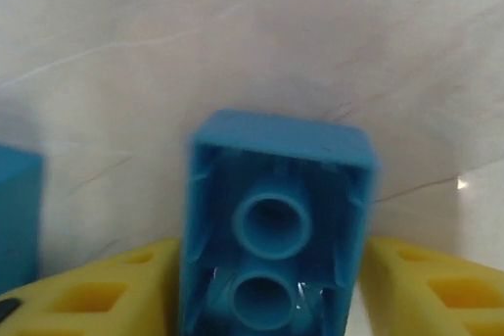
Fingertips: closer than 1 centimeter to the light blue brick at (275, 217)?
no
